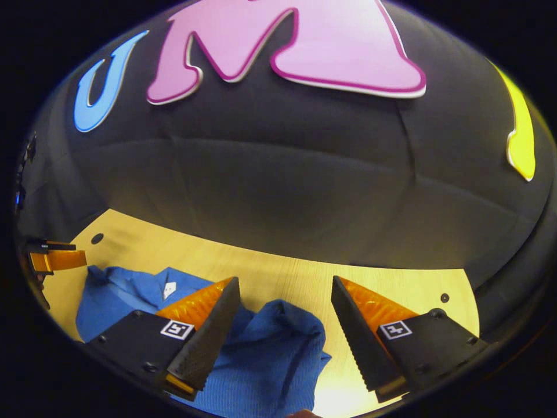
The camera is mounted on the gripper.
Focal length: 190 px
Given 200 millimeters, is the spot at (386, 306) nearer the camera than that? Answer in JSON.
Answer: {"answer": true}
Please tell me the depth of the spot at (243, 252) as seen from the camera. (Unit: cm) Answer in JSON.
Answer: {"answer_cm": 35.2}
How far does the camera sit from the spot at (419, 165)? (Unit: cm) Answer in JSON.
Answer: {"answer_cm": 17.0}
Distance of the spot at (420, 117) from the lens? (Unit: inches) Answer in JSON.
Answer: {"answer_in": 5.2}
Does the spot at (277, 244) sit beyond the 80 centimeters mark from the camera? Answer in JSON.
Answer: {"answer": false}
